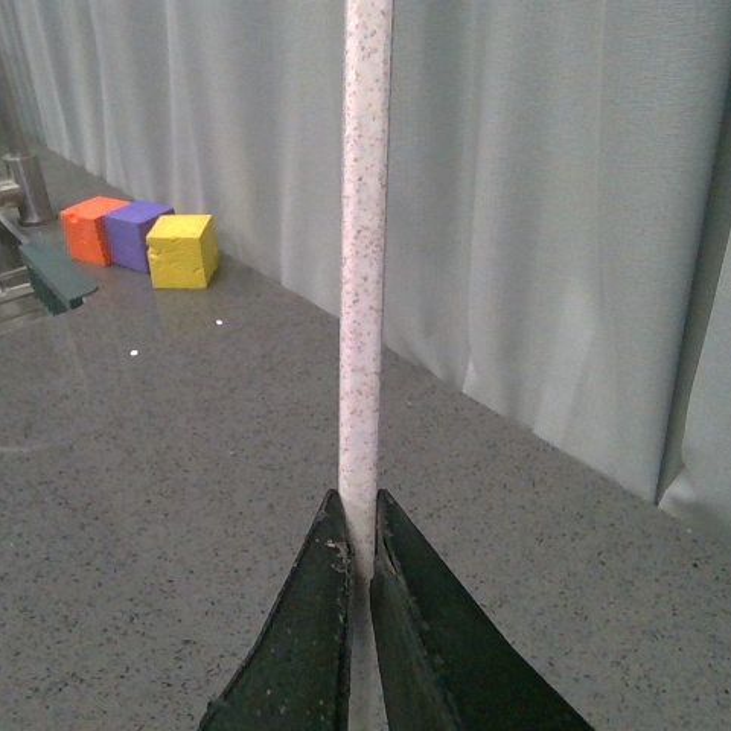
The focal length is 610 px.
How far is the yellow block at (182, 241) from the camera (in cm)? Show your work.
Actual size ≈ 7.9 cm
Opposite edges: (182, 215), (182, 288)
Size in pixels = 288 - 215 = 73 px
Distance = focal length · actual size / size in pixels = 610 · 7.9 / 73 = 66.0 cm
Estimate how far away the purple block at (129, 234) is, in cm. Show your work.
Actual size ≈ 7.7 cm
Opposite edges: (118, 263), (143, 201)
Size in pixels = √((143 - 118)² + (263 - 201)²) = 67 px
Distance = focal length · actual size / size in pixels = 610 · 7.7 / 67 = 70.1 cm
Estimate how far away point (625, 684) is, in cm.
28.0
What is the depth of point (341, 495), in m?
0.09
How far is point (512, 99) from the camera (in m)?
0.37
